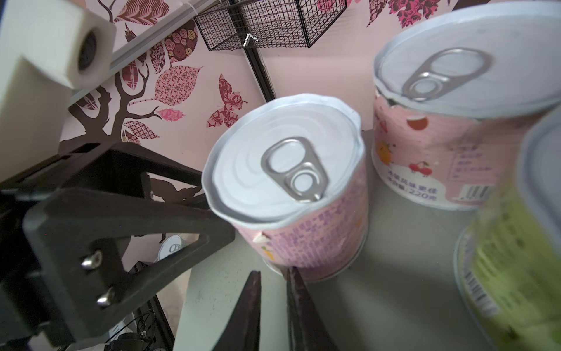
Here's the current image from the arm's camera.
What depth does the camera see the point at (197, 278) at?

Close to 13.5 cm.

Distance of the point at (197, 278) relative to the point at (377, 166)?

Roughly 14.0 cm in a straight line.

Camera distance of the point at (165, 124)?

59.4 cm or so.

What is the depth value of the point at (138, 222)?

About 8.7 cm from the camera.

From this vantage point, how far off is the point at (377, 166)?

It's roughly 12.8 cm from the lens.

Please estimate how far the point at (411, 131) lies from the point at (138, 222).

Around 12.4 cm, point to point.

